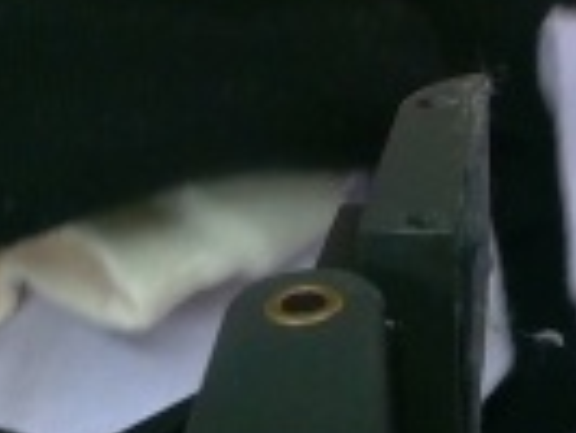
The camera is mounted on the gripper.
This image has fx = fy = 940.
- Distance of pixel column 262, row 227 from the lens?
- Maybe 6.2 in.
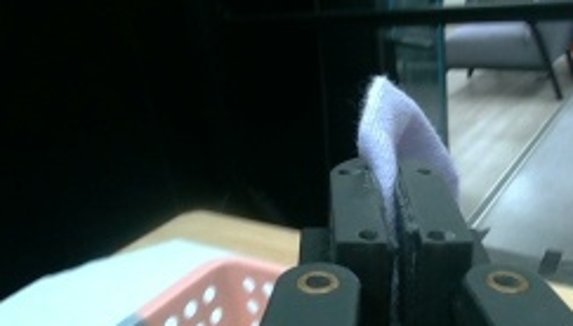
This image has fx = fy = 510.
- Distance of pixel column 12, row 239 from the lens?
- Maybe 46.7 in.
